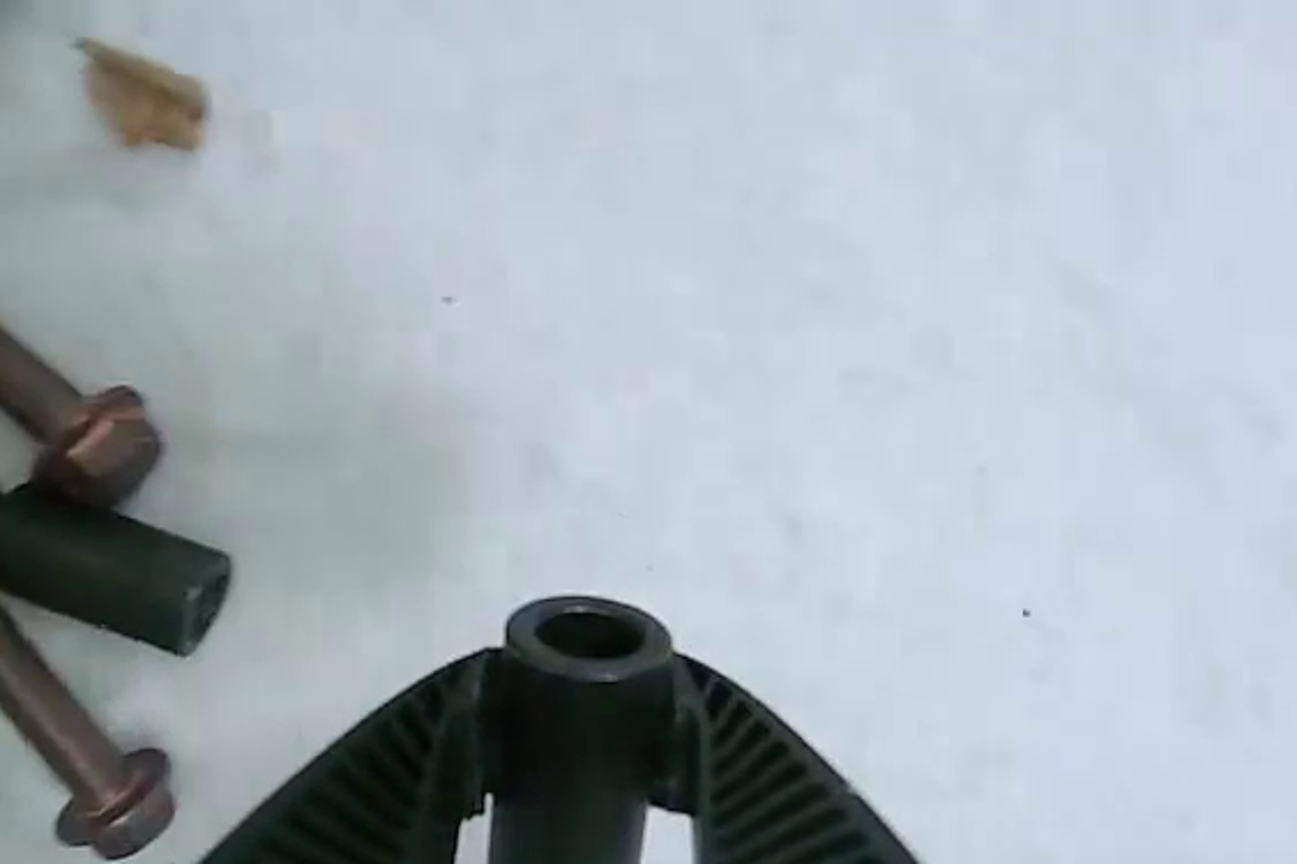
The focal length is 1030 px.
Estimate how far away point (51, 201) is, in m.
0.168
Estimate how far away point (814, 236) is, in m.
0.167
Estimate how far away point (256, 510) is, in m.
0.177
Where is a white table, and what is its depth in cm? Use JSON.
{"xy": [881, 346], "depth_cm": 17.1}
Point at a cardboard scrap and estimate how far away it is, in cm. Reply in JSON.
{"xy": [146, 97], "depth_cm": 16.3}
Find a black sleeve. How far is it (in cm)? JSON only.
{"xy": [581, 796], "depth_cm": 12.4}
